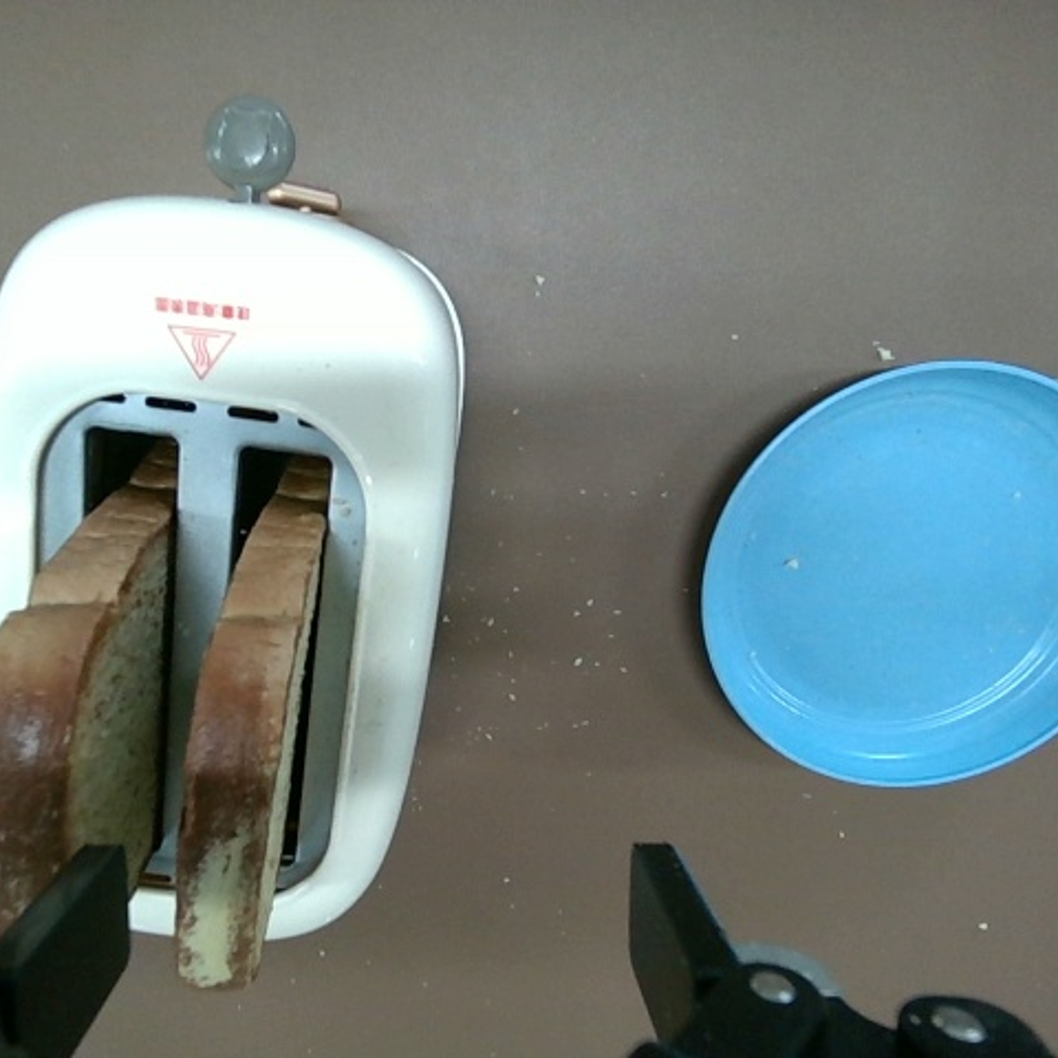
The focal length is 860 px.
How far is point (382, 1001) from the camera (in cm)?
46.7
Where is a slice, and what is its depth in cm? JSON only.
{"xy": [239, 759], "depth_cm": 16.9}
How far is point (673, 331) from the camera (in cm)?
37.1
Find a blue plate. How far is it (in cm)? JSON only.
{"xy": [920, 574], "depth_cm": 39.2}
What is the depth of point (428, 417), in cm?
22.9
